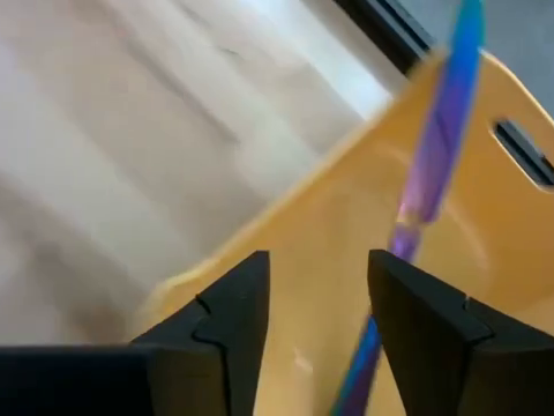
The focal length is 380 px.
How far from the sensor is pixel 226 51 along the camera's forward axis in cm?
22.3

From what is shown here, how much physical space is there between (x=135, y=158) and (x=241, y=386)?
149 mm

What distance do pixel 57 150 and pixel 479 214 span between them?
0.238 m

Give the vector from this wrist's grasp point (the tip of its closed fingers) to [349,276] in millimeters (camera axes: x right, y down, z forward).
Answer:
(25, 20, 100)

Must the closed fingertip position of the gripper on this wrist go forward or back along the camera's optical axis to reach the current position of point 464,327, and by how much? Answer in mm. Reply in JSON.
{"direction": "back", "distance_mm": 46}

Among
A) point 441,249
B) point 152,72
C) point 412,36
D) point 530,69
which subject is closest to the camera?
point 152,72

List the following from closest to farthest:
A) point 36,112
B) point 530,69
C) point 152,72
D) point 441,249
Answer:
point 36,112 < point 152,72 < point 441,249 < point 530,69

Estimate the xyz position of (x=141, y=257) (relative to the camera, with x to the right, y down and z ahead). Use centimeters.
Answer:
(-6.4, 2.3, 18.2)

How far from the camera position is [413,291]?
78mm

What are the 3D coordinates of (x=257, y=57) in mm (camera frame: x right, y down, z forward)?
(-11, -91, 228)

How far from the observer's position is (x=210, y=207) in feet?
0.647

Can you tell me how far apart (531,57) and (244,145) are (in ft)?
6.538

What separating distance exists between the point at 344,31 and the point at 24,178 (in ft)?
0.681

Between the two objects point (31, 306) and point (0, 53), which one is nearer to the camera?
point (31, 306)

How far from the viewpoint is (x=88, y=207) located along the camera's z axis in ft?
0.593

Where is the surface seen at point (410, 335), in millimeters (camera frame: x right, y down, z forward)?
(29, 28, 81)

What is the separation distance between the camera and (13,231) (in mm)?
170

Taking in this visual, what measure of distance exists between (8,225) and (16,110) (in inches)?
2.22

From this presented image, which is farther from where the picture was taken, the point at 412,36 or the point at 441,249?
the point at 412,36

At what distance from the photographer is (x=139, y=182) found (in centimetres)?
19.0

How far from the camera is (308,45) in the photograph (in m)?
0.240

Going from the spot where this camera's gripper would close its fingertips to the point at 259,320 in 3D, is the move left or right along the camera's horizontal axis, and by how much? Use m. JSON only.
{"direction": "left", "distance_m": 0.019}

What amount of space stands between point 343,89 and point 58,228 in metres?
0.178

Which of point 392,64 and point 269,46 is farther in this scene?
point 392,64

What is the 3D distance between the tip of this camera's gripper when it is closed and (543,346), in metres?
0.059

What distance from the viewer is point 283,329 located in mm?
192

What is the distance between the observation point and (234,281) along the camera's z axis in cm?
8.4
